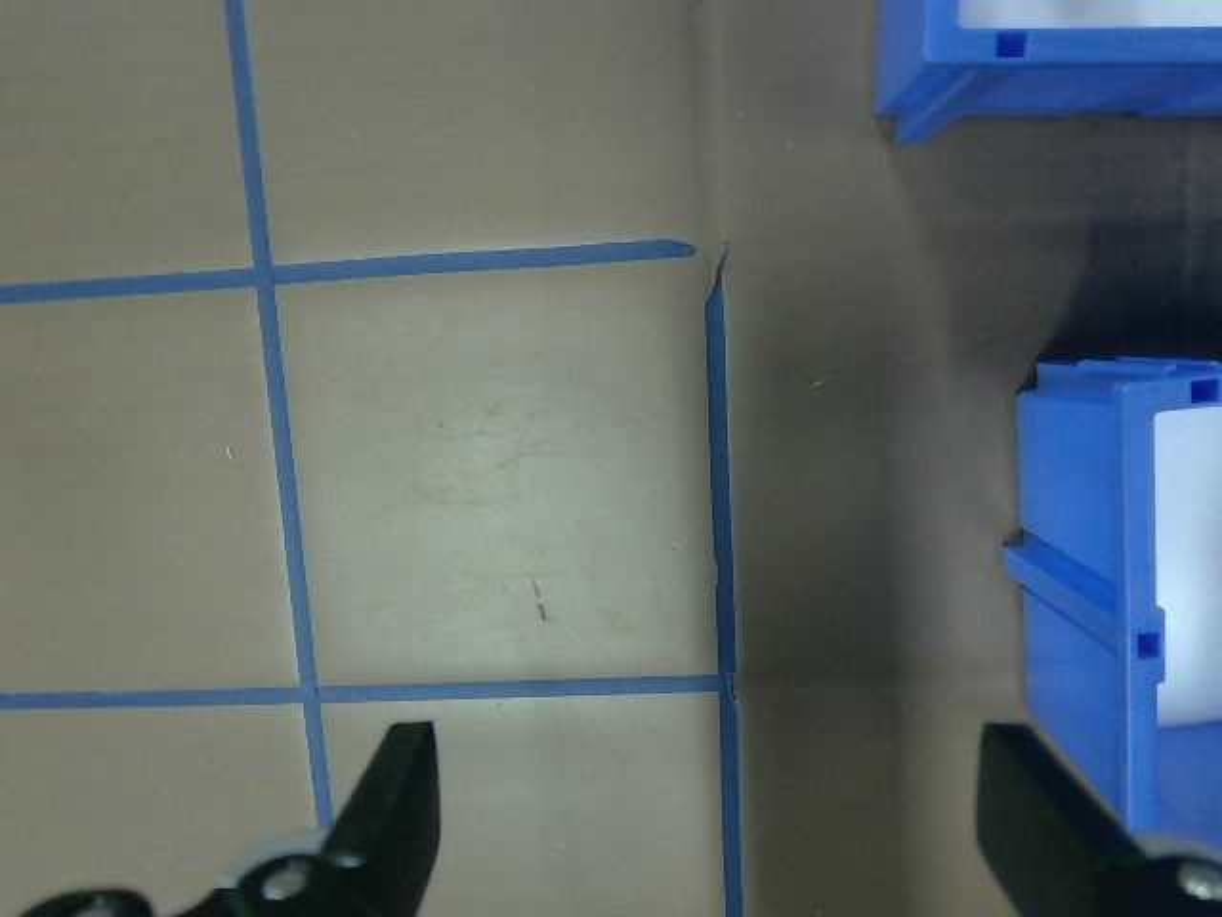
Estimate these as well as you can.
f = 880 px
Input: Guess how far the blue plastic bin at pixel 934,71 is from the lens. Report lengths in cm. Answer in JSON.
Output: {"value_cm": 31.9}
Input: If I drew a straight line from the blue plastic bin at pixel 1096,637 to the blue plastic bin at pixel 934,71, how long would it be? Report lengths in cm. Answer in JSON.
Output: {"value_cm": 24.3}
